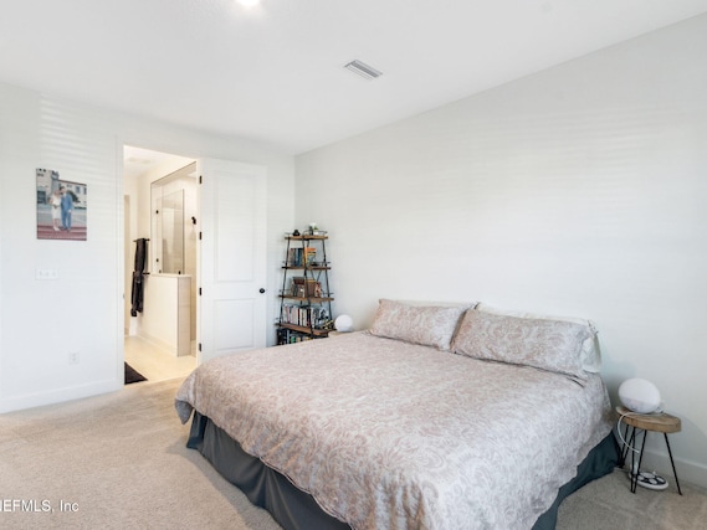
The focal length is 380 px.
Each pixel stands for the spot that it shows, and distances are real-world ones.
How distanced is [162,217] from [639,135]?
5.44 metres

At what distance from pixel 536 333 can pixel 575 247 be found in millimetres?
677

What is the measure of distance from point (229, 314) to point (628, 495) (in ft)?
11.7

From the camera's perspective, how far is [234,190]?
4139 millimetres

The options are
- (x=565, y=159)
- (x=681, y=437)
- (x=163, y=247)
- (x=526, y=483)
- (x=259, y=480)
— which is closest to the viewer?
(x=526, y=483)

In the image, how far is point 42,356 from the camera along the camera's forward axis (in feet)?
10.0

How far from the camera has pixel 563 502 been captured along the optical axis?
2001 millimetres

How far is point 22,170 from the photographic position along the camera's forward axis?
293 cm

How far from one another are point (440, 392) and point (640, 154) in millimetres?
1912

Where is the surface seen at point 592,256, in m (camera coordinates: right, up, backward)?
(1.55, 0.06, -2.55)

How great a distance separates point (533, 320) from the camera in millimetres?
2516

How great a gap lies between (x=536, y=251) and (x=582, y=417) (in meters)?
1.21

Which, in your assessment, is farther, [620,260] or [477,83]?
[477,83]

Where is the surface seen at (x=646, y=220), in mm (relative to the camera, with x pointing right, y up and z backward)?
(1753, 268, -2352)

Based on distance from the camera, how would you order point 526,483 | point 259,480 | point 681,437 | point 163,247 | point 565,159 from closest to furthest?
point 526,483
point 259,480
point 681,437
point 565,159
point 163,247

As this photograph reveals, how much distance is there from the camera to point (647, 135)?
2358 millimetres

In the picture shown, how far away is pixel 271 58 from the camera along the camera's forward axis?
2527mm

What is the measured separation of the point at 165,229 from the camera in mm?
5344

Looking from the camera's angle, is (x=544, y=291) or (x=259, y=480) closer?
(x=259, y=480)

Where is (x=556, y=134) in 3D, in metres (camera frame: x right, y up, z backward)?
(1.41, 0.91, -2.71)

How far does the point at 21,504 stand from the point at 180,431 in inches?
37.0

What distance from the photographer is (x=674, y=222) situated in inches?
89.2

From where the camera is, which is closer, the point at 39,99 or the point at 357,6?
the point at 357,6
